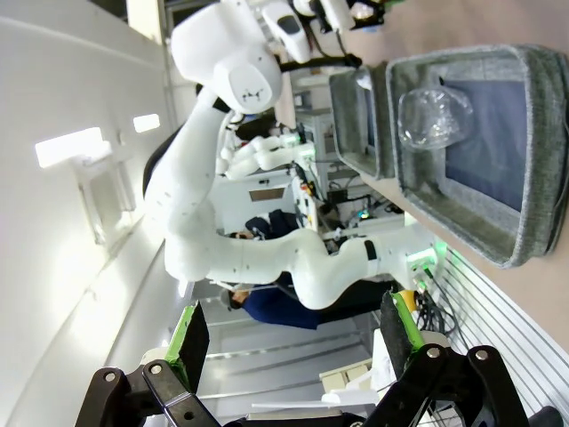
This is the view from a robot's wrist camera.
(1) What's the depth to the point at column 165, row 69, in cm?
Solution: 525
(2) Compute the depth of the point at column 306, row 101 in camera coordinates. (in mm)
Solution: 3164
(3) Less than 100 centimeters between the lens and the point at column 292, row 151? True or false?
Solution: False.
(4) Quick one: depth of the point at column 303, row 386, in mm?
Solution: 3453
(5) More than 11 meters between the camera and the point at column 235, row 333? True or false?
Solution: False.
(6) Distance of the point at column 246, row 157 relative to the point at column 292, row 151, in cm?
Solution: 32
